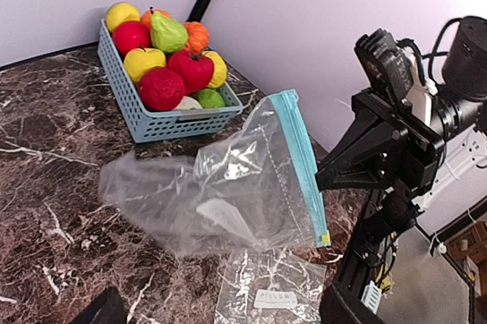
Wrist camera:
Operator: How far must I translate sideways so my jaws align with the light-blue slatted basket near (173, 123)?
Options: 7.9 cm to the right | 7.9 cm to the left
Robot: 7.9 cm to the left
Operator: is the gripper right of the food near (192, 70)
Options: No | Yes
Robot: Yes
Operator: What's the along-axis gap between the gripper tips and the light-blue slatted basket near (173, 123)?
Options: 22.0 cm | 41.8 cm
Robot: 41.8 cm
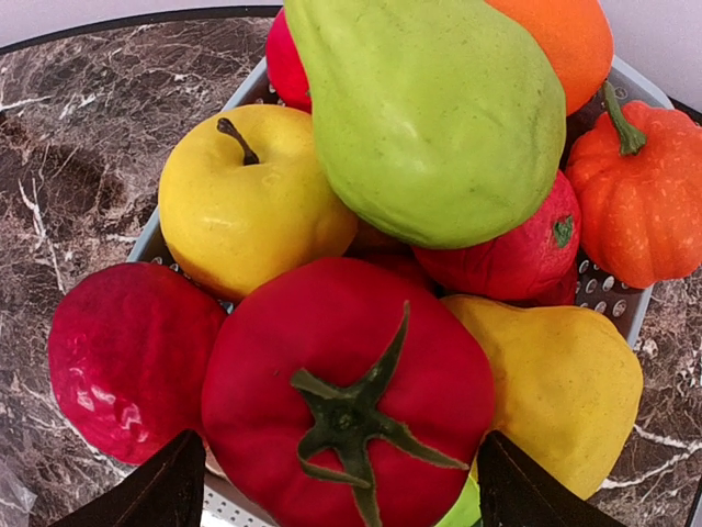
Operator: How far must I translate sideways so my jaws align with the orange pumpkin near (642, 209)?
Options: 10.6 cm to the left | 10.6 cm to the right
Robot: 10.6 cm to the right
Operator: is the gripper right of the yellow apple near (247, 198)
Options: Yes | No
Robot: Yes
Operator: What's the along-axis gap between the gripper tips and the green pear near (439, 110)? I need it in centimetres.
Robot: 1.2 cm
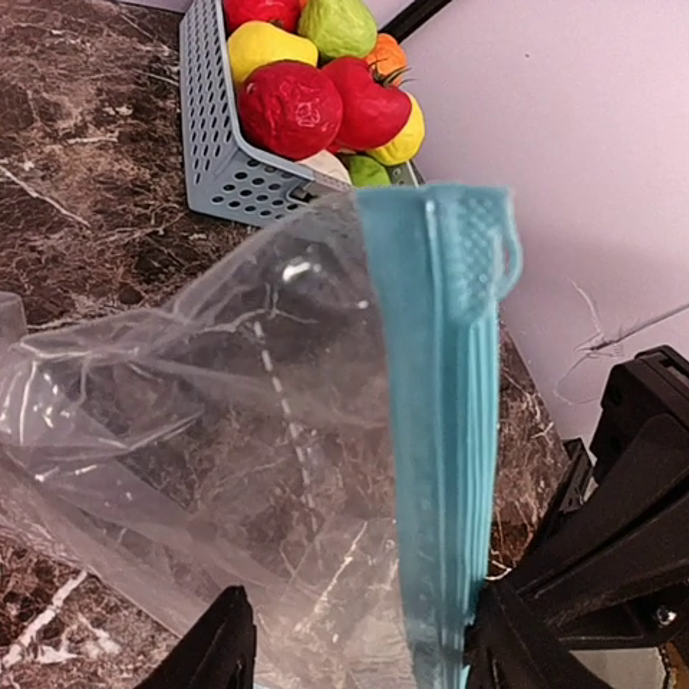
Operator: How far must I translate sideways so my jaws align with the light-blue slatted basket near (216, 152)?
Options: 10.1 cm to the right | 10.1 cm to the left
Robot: 10.1 cm to the left
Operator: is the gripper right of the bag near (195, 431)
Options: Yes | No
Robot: Yes
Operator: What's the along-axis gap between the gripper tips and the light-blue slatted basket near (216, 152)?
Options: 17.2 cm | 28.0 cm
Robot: 28.0 cm
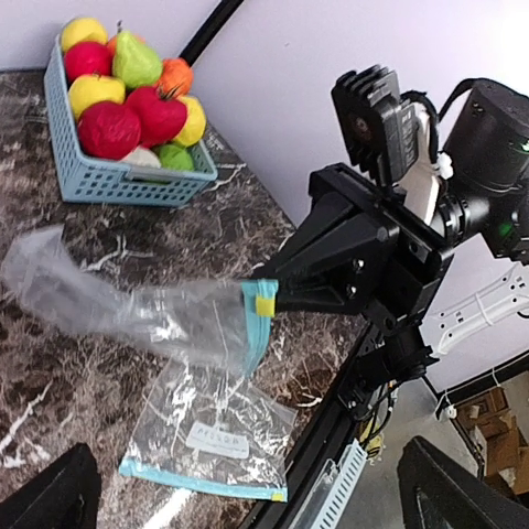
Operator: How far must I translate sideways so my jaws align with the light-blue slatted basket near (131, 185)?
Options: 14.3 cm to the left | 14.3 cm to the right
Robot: 14.3 cm to the left
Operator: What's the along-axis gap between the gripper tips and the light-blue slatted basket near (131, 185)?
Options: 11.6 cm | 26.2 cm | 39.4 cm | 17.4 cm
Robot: 39.4 cm
